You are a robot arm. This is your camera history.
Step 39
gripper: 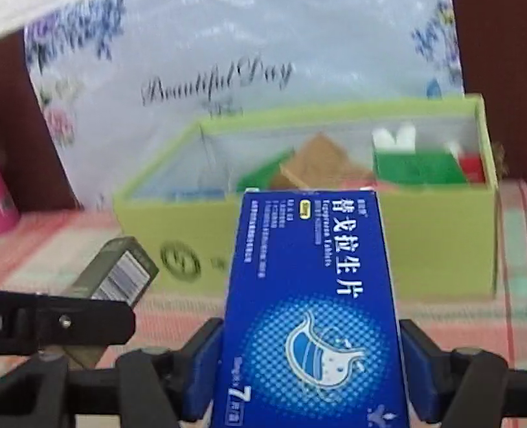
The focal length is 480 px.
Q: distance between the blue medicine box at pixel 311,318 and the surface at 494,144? 35.5 centimetres
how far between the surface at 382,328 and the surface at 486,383 5.1 centimetres
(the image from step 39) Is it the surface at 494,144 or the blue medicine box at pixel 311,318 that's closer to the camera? the blue medicine box at pixel 311,318
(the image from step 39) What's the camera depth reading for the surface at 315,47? 41.9 centimetres
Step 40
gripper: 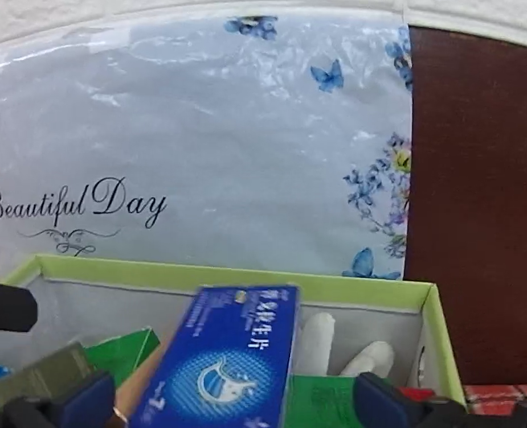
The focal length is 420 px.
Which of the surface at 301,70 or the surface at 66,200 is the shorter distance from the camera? the surface at 301,70
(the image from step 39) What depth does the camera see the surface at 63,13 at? 48.7 centimetres
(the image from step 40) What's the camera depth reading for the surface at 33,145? 27.2 centimetres
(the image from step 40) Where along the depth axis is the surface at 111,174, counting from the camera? 27.0 centimetres
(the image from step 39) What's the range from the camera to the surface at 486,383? 7.7 centimetres
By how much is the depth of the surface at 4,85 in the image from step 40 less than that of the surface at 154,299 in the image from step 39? 12.4 centimetres
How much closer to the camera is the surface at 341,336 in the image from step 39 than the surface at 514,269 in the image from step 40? 12.2 centimetres
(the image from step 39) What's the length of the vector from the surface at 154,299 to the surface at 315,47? 26.2 centimetres
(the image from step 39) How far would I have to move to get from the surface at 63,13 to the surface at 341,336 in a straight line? 51.4 centimetres
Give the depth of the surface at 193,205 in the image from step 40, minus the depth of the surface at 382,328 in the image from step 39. 14.1 centimetres
